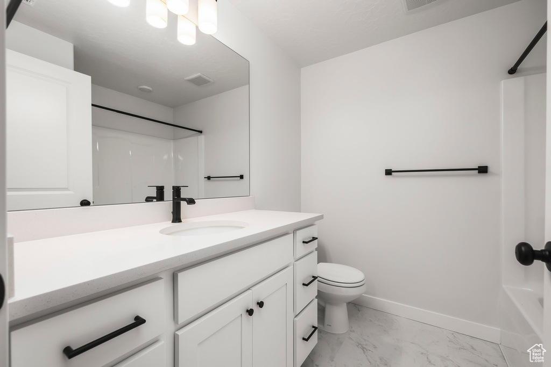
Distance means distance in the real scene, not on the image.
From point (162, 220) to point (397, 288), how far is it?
6.20 ft

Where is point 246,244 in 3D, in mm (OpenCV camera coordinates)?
(-108, 230, 869)

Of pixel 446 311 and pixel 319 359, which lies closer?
pixel 319 359

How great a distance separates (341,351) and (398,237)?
0.98m

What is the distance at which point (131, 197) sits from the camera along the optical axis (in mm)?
1037

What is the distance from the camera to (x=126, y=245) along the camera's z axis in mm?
697

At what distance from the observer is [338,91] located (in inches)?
87.0

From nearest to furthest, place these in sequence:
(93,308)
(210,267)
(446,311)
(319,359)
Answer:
(93,308) → (210,267) → (319,359) → (446,311)

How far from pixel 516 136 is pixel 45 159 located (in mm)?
2480

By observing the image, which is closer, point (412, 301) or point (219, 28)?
point (219, 28)

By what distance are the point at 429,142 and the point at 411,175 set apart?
11.3 inches

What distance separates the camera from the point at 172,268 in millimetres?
632

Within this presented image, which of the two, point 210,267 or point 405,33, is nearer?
point 210,267

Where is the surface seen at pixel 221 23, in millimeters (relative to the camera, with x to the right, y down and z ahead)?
(-349, -1046, 1510)

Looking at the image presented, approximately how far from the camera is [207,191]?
1.42m

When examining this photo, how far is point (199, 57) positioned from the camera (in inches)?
54.5

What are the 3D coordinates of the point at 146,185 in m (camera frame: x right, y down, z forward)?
(-0.61, 0.01, 1.09)

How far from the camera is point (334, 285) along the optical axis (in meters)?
1.62

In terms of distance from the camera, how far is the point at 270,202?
1940mm

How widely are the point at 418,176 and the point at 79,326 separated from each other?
2.10 m

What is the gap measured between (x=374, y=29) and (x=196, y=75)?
1.44 m

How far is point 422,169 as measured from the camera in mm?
1838

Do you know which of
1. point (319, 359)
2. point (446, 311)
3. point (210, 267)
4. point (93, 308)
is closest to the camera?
point (93, 308)
